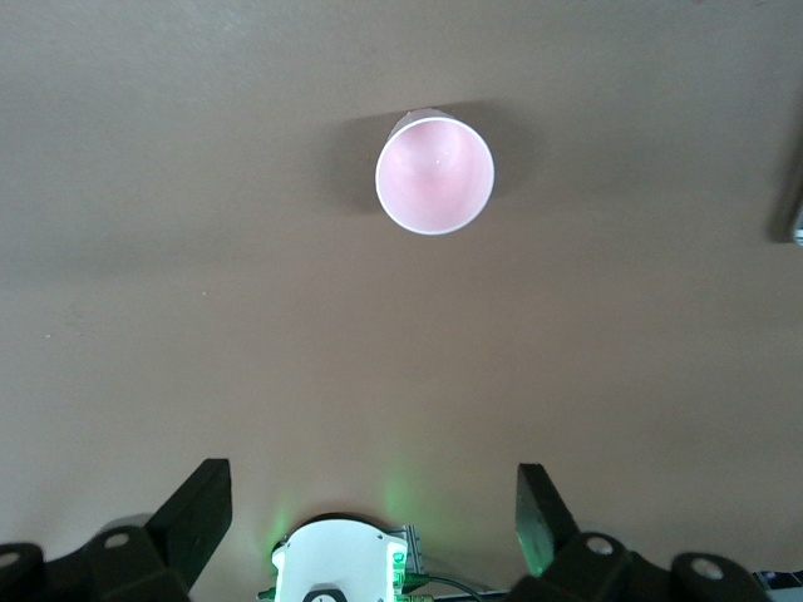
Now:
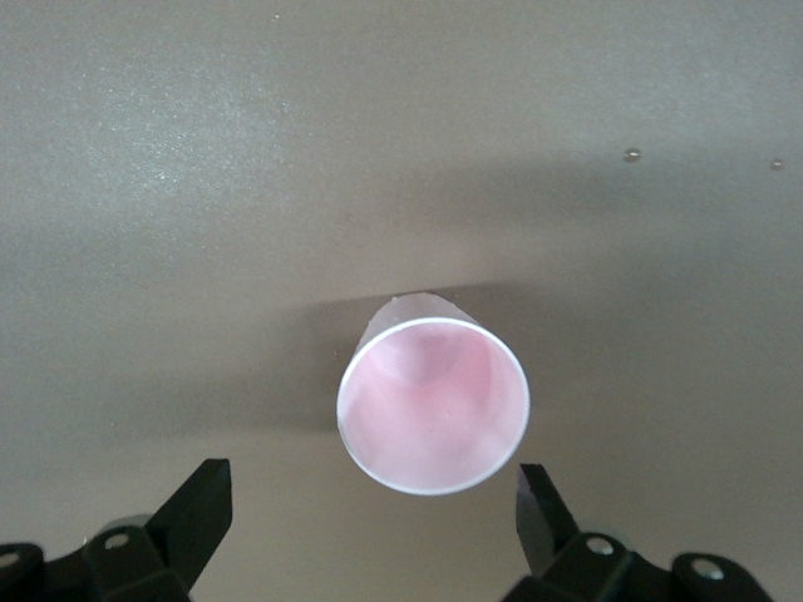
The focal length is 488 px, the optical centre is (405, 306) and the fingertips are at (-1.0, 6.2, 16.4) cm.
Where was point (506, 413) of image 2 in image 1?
[481, 185]
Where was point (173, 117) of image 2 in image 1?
out of view
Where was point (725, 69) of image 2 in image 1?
out of view
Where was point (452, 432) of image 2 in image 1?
[447, 202]
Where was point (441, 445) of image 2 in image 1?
[441, 210]
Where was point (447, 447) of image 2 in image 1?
[445, 210]
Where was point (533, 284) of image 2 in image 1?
[509, 99]
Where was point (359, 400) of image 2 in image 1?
[387, 181]
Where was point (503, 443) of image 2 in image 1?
[479, 202]
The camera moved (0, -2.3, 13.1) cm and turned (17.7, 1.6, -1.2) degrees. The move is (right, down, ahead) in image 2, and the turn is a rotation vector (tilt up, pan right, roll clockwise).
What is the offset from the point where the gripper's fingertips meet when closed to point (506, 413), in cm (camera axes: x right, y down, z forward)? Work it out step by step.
Match in image 1: (481, 185)
Lens distortion: small
Without the rotation = (481, 185) rotated by (-17.7, -1.6, 1.2) degrees = (466, 340)
Disparity in y = 340 − 413 = -73 px
Pixels from centre = 340 − 306 = 34 px
Depth = (focal length × move down − pixels from centre × move ahead) / disparity = (488 × (-2.3) − 34 × 13.1) / (-73) = (-1122.4 − 445.4) / (-73) = -1567.8 / (-73) = 21.5 cm
Right of the camera = (x − centre x) × depth / focal length = (506 − 405) × 21.5 / 488 = 4.4 cm
Down from the camera = (y − centre y) × depth / focal length = (413 − 306) × 21.5 / 488 = 4.7 cm
Offset = (right, down, depth) − fingertips = (4.4, 4.7, 21.5) − (-1.0, 6.2, 16.4) = (5.4, -1.5, 5.1) cm
Is that point where the fingertips would close? no
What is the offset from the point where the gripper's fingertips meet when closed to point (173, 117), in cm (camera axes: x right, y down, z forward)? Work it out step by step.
Match in image 1: out of view, so can't triangulate
Estimated depth ≈ 23.6 cm
Right of the camera ≈ -11.3 cm
Down from the camera ≈ -9.3 cm
Offset = (right, down, depth) − fingertips = (-11.3, -9.3, 23.6) − (-1.0, 6.2, 16.4) = (-10.3, -15.5, 7.2) cm
Is that point where the fingertips would close? no
